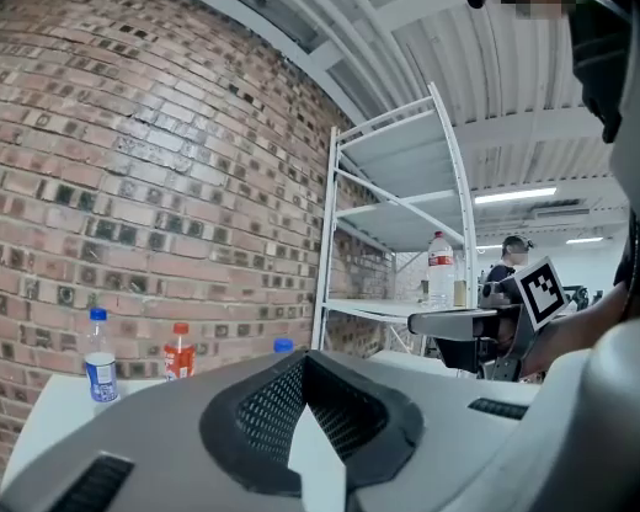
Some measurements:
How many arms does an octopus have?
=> An octopus has eight arms.
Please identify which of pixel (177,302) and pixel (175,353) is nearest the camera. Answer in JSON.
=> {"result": "pixel (175,353)"}
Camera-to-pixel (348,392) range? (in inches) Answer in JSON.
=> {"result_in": 2.8}
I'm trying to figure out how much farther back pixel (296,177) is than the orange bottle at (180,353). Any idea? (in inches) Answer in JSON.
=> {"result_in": 20.7}
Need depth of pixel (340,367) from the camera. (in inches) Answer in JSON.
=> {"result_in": 3.5}
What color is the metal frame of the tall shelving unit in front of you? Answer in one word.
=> White
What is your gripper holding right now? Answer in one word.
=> Nothing
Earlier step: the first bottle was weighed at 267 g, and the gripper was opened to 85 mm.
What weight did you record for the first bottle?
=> The first bottle was recorded at 267 g.
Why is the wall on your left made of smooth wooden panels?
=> The wall on the left isn't wooden panels; it's made of bricks.
